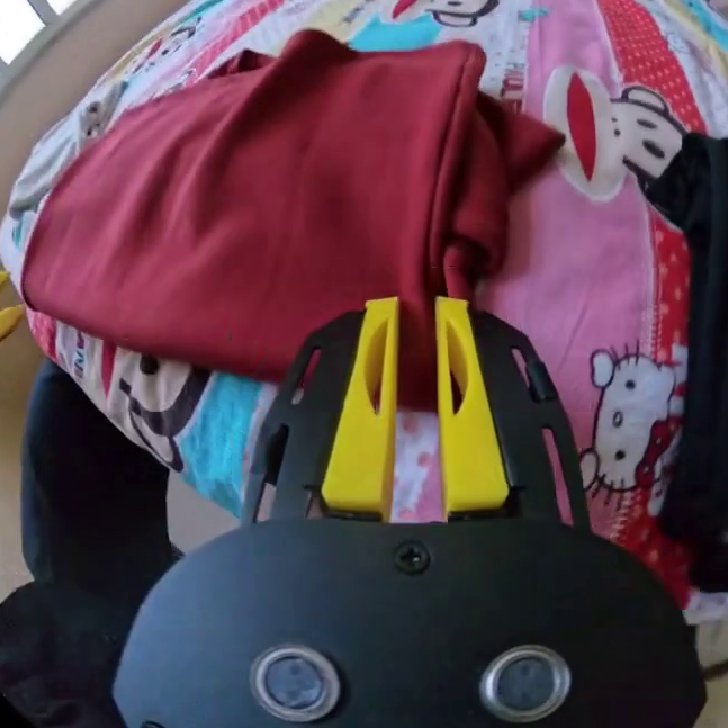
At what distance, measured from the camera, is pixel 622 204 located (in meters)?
0.160

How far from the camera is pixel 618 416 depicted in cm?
14.2

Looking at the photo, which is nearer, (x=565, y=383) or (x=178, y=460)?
(x=565, y=383)

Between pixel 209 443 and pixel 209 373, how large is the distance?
47 millimetres

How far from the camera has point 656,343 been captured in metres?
0.143

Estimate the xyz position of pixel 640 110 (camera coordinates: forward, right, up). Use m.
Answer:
(0.164, 0.272, 0.247)

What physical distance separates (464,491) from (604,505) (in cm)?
14.4

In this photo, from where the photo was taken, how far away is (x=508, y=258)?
176mm

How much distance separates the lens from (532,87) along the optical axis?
0.653ft

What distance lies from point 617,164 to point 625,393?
18.9 cm

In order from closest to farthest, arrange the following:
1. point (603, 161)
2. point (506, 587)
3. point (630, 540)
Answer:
1. point (506, 587)
2. point (630, 540)
3. point (603, 161)

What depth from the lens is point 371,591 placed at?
0.046 metres

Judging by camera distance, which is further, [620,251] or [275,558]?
[620,251]

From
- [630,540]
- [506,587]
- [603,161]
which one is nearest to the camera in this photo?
[506,587]

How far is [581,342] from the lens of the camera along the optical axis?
0.507 feet

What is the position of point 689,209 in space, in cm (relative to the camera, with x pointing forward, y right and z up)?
(13.8, 25.0, 11.1)

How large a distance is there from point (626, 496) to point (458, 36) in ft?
1.624

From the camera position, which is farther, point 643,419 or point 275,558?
point 643,419

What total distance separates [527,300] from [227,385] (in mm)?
196

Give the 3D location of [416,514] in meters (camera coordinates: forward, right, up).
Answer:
(0.160, 0.026, -0.081)

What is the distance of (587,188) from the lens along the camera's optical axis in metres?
0.168

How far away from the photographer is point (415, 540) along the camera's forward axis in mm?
52

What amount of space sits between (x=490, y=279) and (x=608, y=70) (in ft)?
1.099
